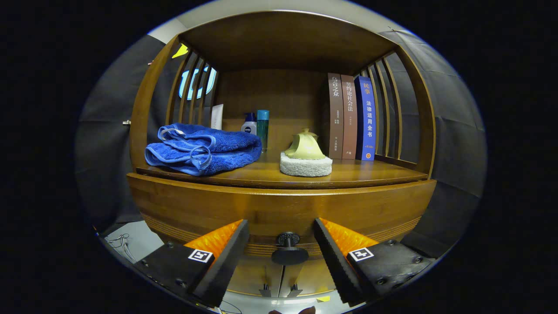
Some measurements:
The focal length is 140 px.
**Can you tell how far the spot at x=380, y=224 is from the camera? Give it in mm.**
137 millimetres.

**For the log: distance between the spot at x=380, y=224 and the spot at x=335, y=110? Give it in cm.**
29.9 centimetres.

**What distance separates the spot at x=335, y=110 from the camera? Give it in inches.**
12.4 inches.

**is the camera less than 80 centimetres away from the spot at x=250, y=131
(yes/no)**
Yes.

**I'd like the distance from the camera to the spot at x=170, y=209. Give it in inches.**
5.1 inches.

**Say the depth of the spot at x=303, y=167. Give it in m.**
0.171 metres.

